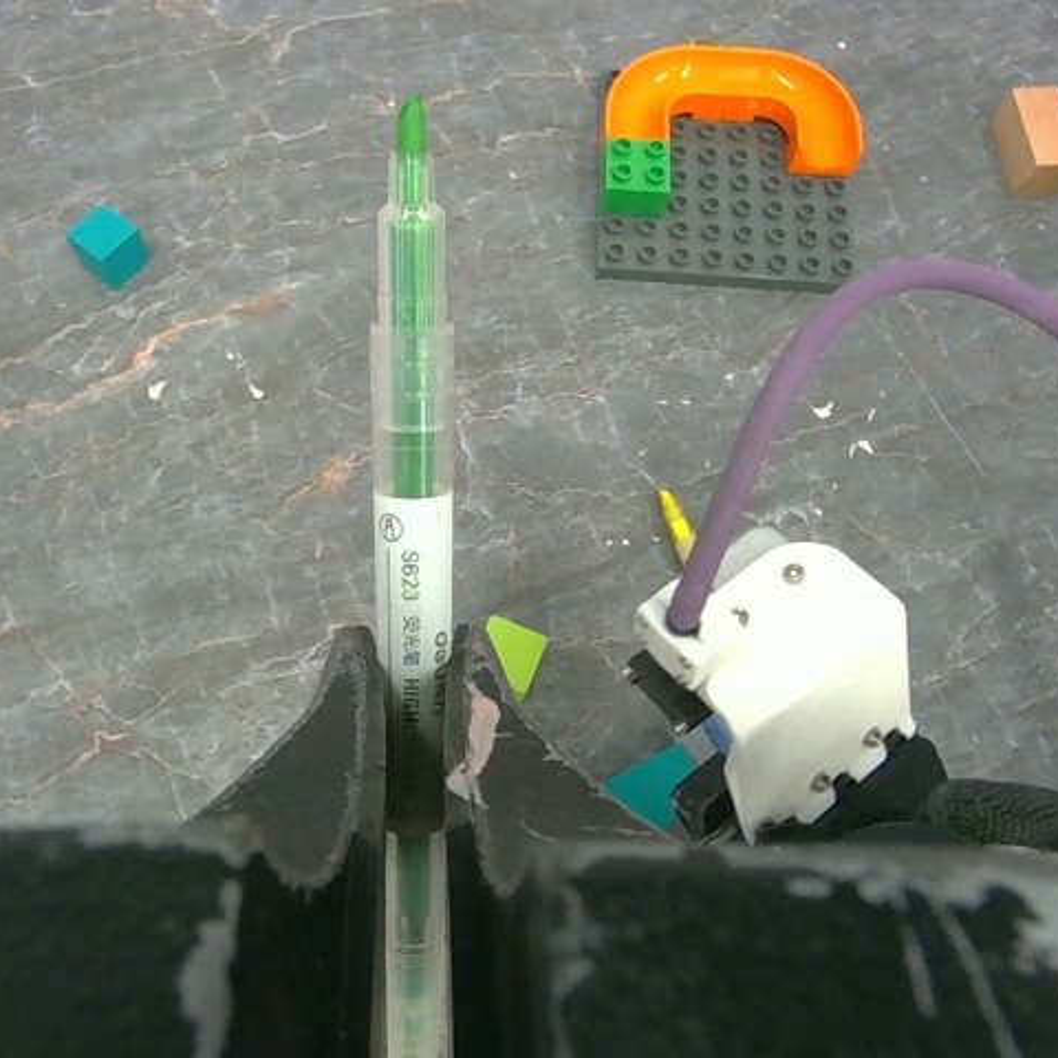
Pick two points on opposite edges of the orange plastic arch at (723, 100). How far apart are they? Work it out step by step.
True size ~ 12.3 cm
Opposite edges: (616, 81), (859, 125)
Apparent size = sqrt((859 - 616)**2 + (125 - 81)**2) = 247 px
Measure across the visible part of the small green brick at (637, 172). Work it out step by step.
True size ~ 3.7 cm
Opposite edges: (637, 139), (637, 214)
Apparent size = 214 - 139 = 75 px
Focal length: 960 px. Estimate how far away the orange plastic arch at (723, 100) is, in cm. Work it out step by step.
Distance = focal length * true size / apparent size = 960 * 12.3 / 247 = 47.8 cm
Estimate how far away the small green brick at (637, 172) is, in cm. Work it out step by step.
Distance = focal length * true size / apparent size = 960 * 3.7 / 75 = 47.4 cm
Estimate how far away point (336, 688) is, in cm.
11.2
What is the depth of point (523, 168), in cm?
49.6
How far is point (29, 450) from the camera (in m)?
0.440
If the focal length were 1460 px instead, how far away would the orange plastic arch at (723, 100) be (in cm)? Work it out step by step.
Distance = focal length * true size / apparent size = 1460 * 12.3 / 247 = 72.7 cm
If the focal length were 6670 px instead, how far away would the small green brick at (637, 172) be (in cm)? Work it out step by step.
Distance = focal length * true size / apparent size = 6670 * 3.7 / 75 = 329.1 cm
